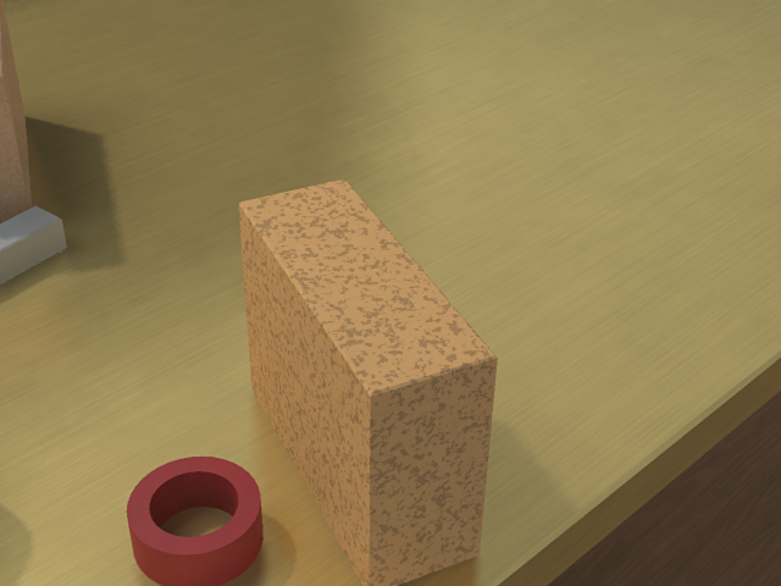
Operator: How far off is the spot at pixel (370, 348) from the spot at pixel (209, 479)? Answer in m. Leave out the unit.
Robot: 0.10
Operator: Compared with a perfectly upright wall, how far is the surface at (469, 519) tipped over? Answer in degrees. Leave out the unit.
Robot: 0
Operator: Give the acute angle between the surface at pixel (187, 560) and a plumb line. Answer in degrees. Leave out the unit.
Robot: 1
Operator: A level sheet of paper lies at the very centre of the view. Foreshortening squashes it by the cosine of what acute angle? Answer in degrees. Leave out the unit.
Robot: 54
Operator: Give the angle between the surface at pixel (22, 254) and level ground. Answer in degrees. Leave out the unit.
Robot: 90
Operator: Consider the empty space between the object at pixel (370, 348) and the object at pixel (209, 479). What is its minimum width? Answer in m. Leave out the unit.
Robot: 0.02
